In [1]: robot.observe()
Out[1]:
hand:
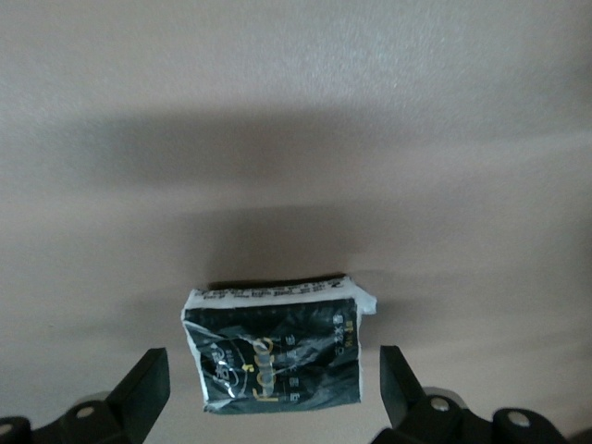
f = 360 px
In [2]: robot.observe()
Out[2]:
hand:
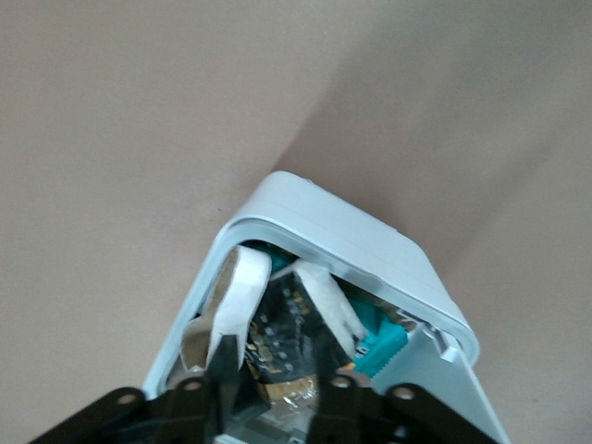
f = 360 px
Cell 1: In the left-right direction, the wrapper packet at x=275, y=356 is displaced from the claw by 1 millimetre to the right.
